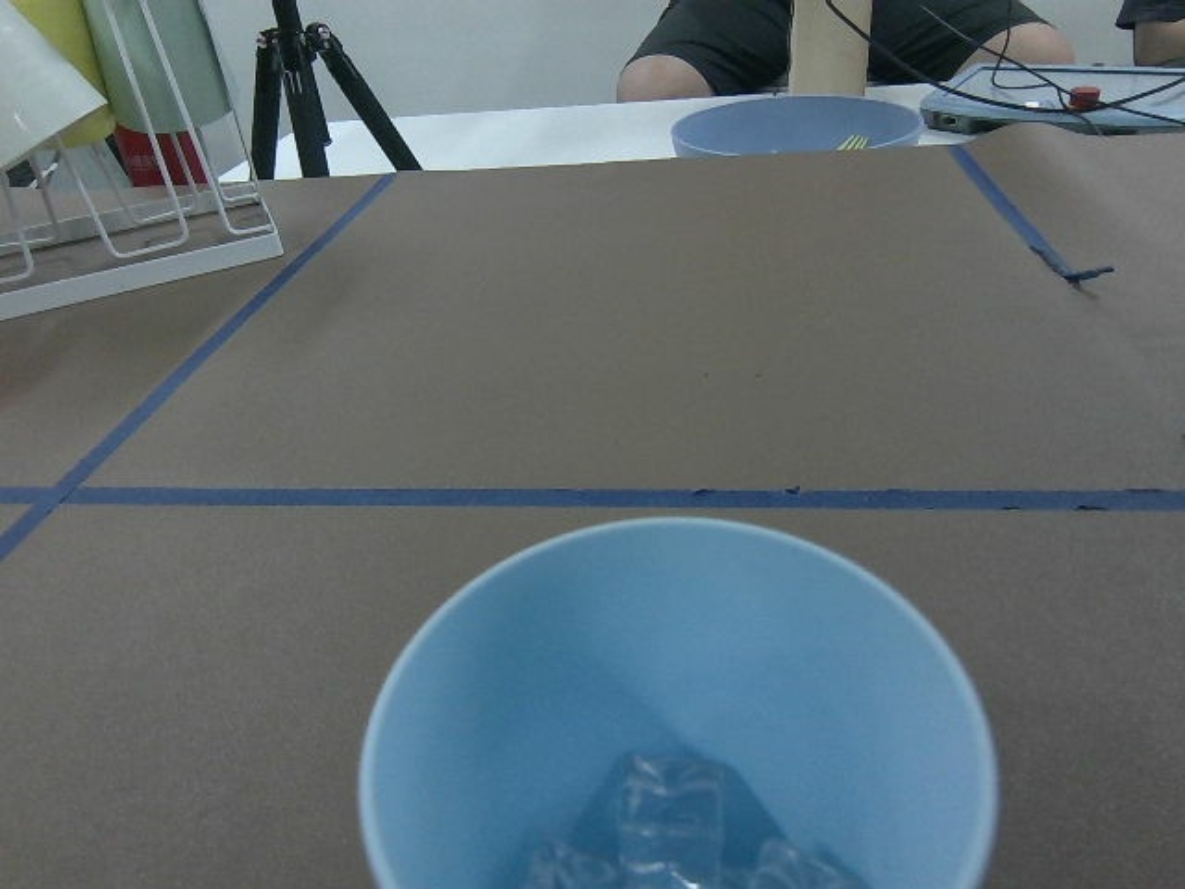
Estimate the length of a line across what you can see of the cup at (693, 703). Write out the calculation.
Physical span ~ 7.8 cm
Endpoints: (376, 703), (980, 703)
Apparent span = 980 - 376 = 604 px
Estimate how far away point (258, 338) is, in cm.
42.3
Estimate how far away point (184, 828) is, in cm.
20.0
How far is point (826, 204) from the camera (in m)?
0.51
